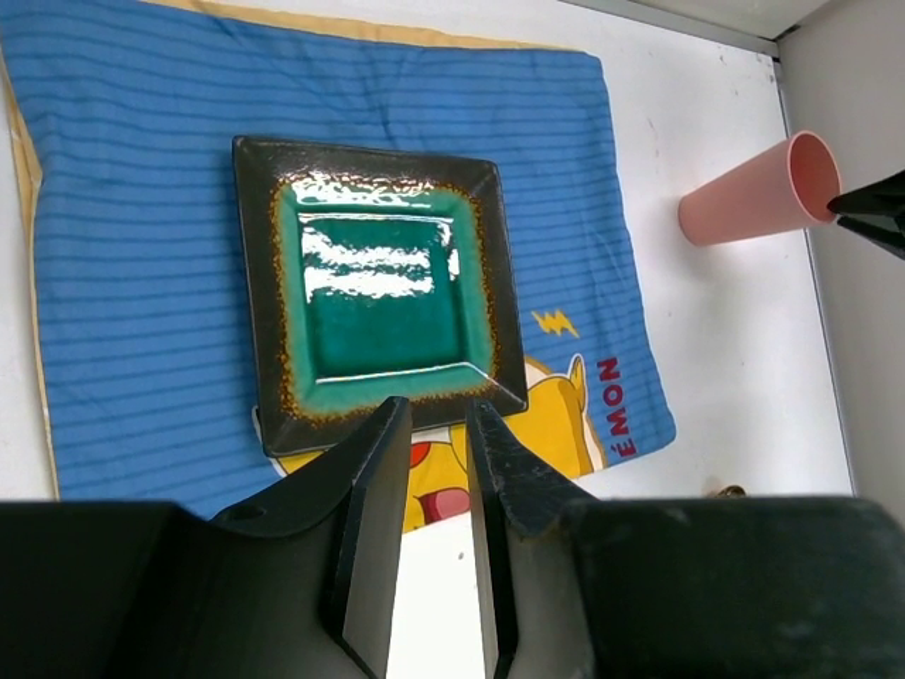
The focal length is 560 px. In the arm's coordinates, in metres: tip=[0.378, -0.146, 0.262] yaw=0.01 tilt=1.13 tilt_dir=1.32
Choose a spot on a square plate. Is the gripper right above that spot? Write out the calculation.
Square plate: at (382, 289)
Going straight down, the gripper lands at: (273, 431)
Offset right in the image ~ 0.074 m
Offset up in the image ~ 0.103 m
Image right, in the arm's axes = (cos(yaw), sin(yaw)) = (cos(0.01), sin(0.01)) = (1.000, 0.010)
Image up, in the arm's axes = (-sin(yaw), cos(yaw)) = (-0.010, 1.000)
Move = offset right * image right + offset up * image up = 0.074 * (1.000, 0.010) + 0.103 * (-0.010, 1.000) = (0.073, 0.104) m
Goal = tip + move = (0.378, -0.146) + (0.073, 0.104) = (0.451, -0.042) m
Length of the move = sqrt(0.073**2 + 0.104**2) = 0.127 m
Lined up (within 0.02 m)? 0.127 >= 0.02, so no
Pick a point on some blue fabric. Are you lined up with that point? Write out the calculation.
Blue fabric: at (136, 92)
Going straight down, the gripper lands at: (273, 431)
Offset right in the image ~ -0.093 m
Offset up in the image ~ 0.205 m
Image right, in the arm's axes = (cos(yaw), sin(yaw)) = (cos(0.01), sin(0.01)) = (1.000, 0.010)
Image up, in the arm's axes = (-sin(yaw), cos(yaw)) = (-0.010, 1.000)
Move = offset right * image right + offset up * image up = -0.093 * (1.000, 0.010) + 0.205 * (-0.010, 1.000) = (-0.095, 0.204) m
Goal = tip + move = (0.378, -0.146) + (-0.095, 0.204) = (0.283, 0.058) m
Length of the move = sqrt((-0.095)**2 + 0.204**2) = 0.225 m
Lined up (within 0.02 m)? 0.225 >= 0.02, so no
